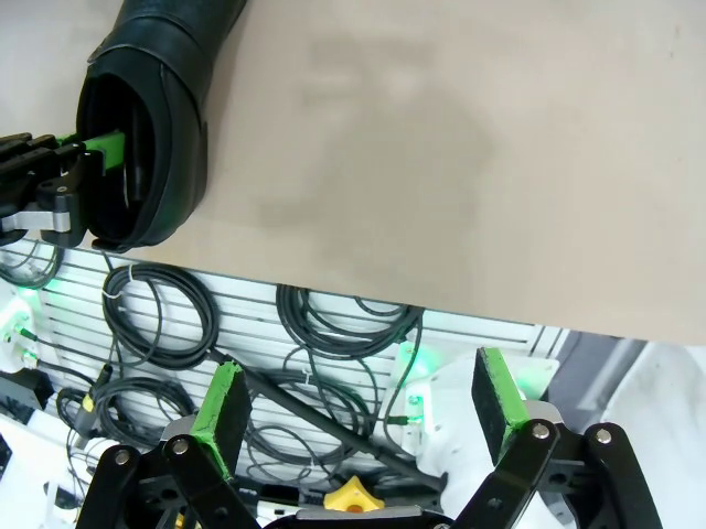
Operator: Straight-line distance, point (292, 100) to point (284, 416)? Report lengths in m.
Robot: The distance from point (292, 100) to point (284, 416) is 0.505m.
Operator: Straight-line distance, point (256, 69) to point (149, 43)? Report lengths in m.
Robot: The distance from point (256, 69) to point (149, 43) is 0.093m.
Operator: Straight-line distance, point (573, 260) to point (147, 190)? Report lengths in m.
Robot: The distance from point (573, 260) to point (147, 190) is 0.320m.
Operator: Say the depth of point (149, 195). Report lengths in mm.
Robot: Point (149, 195) has a depth from the camera of 206mm.
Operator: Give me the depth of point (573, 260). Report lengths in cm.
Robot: Relative to the camera, point (573, 260) sits at a depth of 30.1cm.
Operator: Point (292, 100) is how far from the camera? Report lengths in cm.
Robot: The z-distance from the camera to point (292, 100) is 25.5cm.
